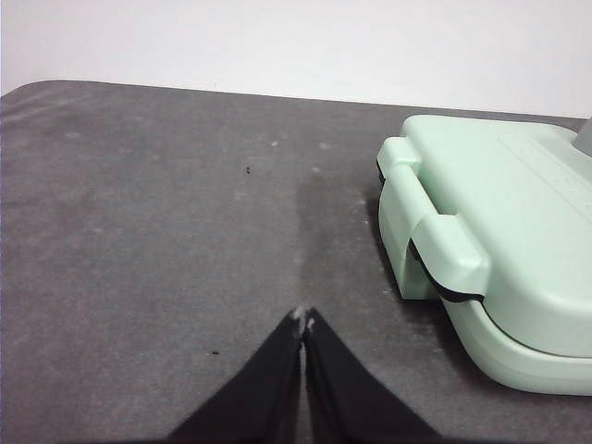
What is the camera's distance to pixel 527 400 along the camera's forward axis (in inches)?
9.55

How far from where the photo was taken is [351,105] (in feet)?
2.23

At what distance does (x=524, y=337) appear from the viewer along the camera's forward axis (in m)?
0.20

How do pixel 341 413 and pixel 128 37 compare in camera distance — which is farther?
pixel 128 37

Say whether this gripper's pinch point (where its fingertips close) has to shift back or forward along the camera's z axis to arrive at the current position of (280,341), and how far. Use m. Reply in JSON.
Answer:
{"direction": "back", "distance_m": 0.025}

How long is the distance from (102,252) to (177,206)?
8.1 centimetres

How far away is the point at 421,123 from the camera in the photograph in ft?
1.20

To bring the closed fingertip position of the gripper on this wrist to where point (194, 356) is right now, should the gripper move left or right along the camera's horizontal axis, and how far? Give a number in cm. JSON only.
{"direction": "left", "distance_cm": 6.4}

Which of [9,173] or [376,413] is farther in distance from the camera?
[9,173]

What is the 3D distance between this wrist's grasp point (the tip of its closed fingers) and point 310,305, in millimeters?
169

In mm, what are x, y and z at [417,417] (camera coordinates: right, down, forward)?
(19, 33, 71)

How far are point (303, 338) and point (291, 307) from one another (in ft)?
0.61

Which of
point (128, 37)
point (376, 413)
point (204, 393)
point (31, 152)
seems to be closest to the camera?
point (376, 413)

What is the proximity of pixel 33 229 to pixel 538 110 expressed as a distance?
763mm

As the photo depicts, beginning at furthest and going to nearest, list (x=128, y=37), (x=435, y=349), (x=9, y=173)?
(x=128, y=37) → (x=9, y=173) → (x=435, y=349)

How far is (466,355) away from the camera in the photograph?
26.7 centimetres

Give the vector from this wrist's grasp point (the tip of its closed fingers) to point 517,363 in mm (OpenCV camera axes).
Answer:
(104, 39, 84)

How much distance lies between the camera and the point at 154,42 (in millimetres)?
629

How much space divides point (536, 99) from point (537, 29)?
116mm

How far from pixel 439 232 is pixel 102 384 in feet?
0.67

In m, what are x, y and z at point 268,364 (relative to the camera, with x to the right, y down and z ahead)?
(-0.007, 0.030, 0.087)

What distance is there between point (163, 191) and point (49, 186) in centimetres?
10.0

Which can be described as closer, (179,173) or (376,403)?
(376,403)

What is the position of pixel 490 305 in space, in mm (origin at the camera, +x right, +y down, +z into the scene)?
(96, 43, 216)

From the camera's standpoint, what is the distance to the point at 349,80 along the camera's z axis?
2.248 feet

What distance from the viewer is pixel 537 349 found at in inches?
7.88

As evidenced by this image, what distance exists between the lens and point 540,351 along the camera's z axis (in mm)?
201
